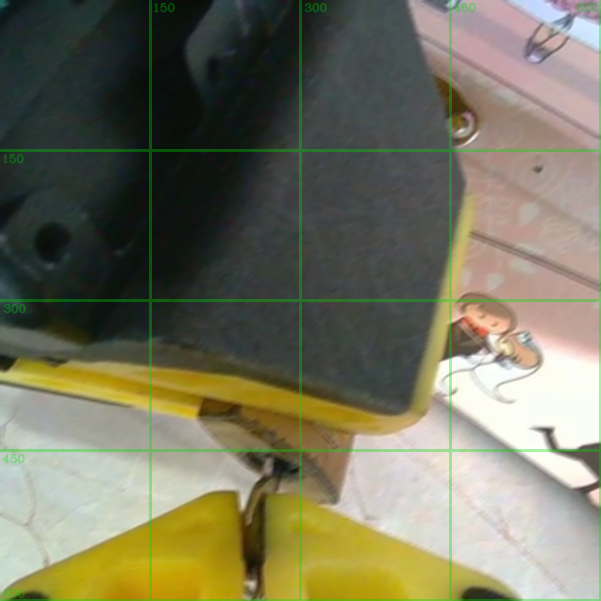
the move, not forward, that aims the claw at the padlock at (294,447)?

right by 0.6 cm, up by 1.5 cm

